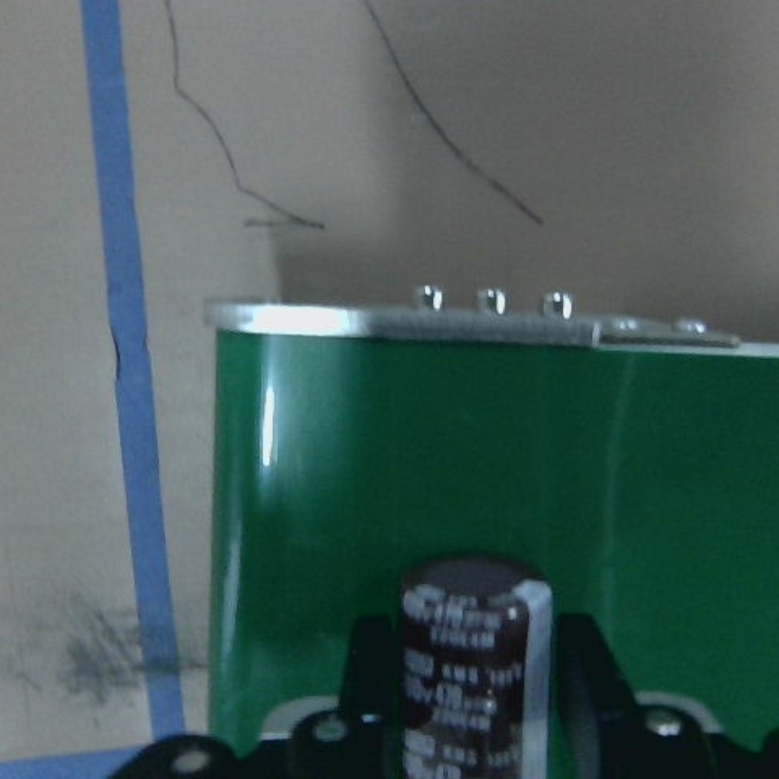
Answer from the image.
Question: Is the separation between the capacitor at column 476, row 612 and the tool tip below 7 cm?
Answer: Yes.

